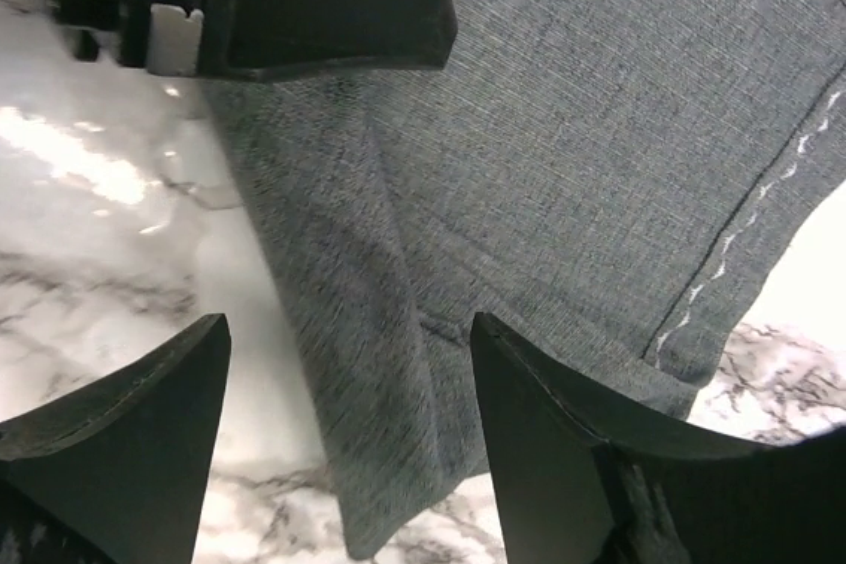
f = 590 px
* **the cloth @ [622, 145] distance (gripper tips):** 11.9 cm
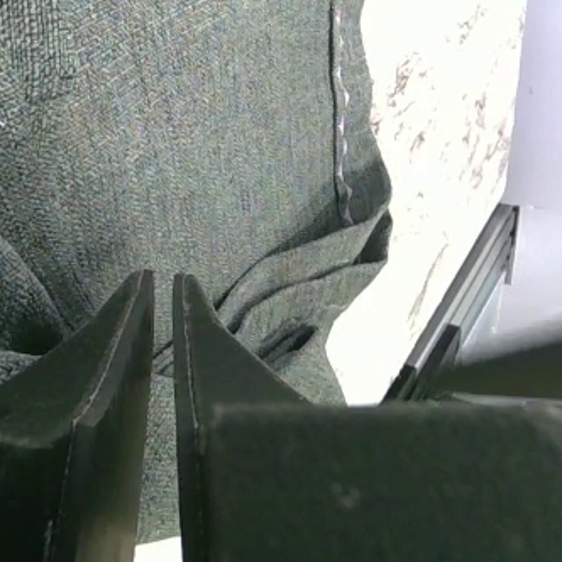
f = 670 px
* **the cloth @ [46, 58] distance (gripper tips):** 5.6 cm
